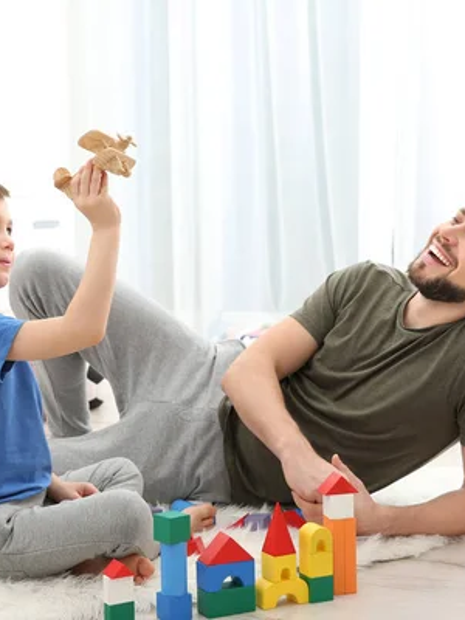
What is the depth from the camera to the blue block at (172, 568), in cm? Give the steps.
Edges: (173, 544), (174, 595)
Physical size across the view ≈ 6.3 cm
Size in the image = √((174 - 173)² + (595 - 544)²) = 51 px
Focal length ≈ 1100 px
Depth = focal length · physical size / size in the image = 1100 · 6.3 / 51 = 135.9 cm
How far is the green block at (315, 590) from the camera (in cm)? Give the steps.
Edges: (301, 577), (333, 577)
Physical size across the view ≈ 4.3 cm
Size in the image = 333 - 301 = 32 px
Depth = focal length · physical size / size in the image = 1100 · 4.3 / 32 = 147.8 cm
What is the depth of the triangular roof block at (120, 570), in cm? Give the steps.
Edges: (102, 573), (132, 573)
Physical size across the view ≈ 3.6 cm
Size in the image = 132 - 102 = 30 px
Depth = focal length · physical size / size in the image = 1100 · 3.6 / 30 = 132.0 cm
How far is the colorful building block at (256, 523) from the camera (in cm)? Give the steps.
Edges: (245, 522), (270, 522)
Physical size across the view ≈ 4.1 cm
Size in the image = 270 - 245 = 25 px
Depth = focal length · physical size / size in the image = 1100 · 4.1 / 25 = 180.4 cm
